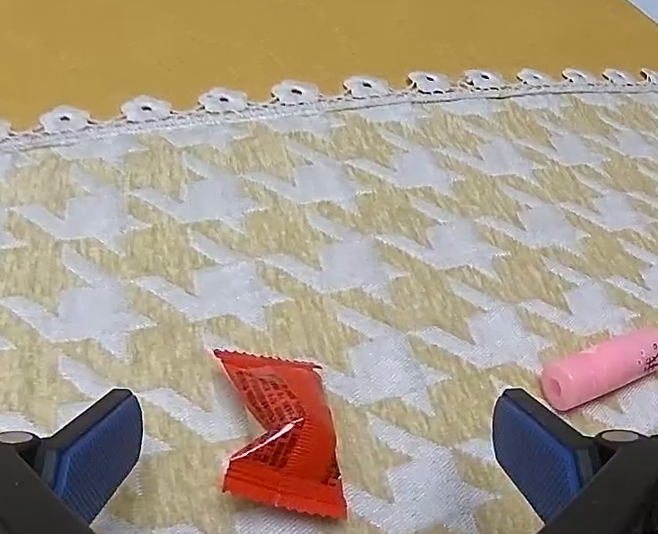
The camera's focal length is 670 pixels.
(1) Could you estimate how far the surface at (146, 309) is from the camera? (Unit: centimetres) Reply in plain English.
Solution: 21.1 cm, roughly.
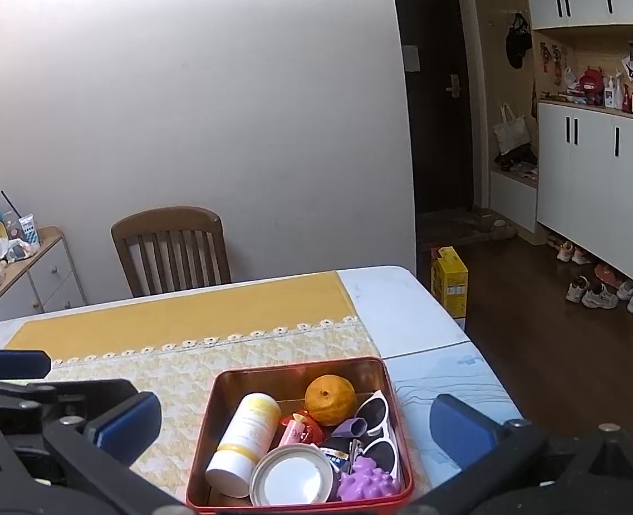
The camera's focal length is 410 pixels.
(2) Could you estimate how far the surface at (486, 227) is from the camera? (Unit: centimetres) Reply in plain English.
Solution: 279.8 cm, roughly.
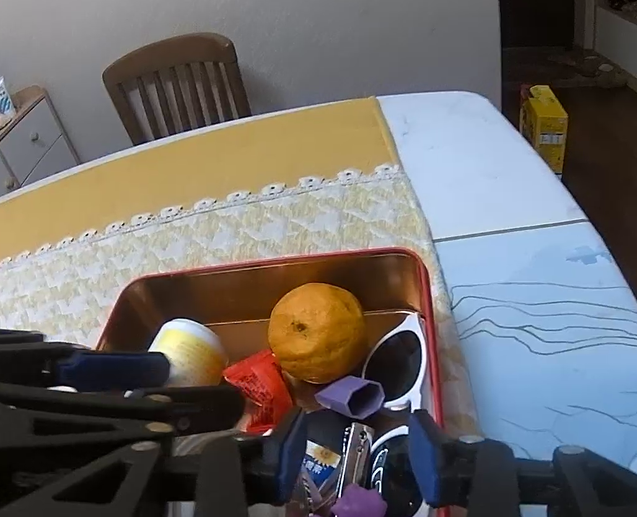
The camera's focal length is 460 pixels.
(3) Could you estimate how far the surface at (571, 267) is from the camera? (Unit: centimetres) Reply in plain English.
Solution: 29.0 cm, roughly.
